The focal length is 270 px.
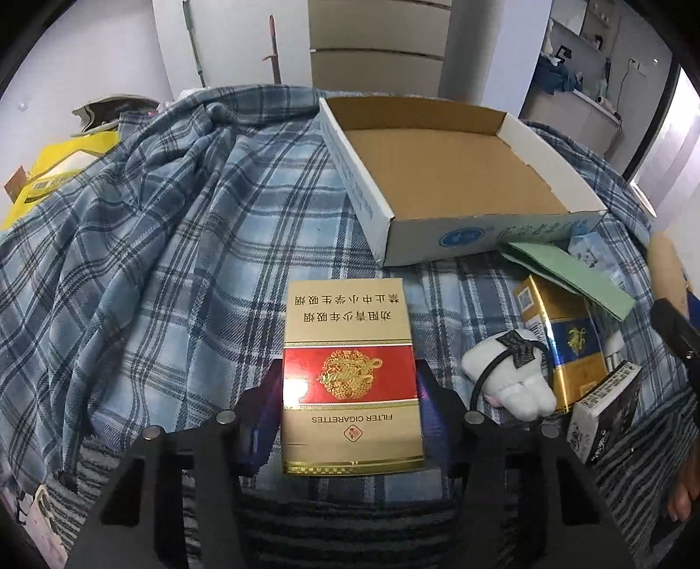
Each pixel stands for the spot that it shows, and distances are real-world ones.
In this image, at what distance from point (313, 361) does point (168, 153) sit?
0.24m

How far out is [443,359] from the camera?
125 millimetres

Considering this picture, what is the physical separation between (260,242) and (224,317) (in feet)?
0.19

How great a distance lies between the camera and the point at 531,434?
0.209 ft

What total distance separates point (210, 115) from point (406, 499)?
347mm

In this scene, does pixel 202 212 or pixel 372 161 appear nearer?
pixel 202 212

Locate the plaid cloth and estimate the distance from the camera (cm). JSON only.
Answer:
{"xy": [153, 263], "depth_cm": 14.8}

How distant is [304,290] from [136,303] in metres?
0.12

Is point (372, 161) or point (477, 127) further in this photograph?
point (477, 127)

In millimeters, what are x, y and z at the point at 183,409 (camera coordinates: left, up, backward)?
(83, -57, -107)

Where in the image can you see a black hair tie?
(508,376)

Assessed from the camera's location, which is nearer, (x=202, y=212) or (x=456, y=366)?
(x=456, y=366)

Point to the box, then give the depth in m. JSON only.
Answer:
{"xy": [455, 175], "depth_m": 0.208}

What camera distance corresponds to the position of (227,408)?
11.3cm

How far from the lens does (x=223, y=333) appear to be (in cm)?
13.1

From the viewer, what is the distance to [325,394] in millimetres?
100

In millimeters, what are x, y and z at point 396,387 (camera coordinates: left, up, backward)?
(-18, -37, -102)

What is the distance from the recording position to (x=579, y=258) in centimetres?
16.2

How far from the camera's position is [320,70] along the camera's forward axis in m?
0.76

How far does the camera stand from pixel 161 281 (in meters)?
0.15

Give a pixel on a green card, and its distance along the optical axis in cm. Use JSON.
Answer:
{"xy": [568, 274], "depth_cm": 11.9}
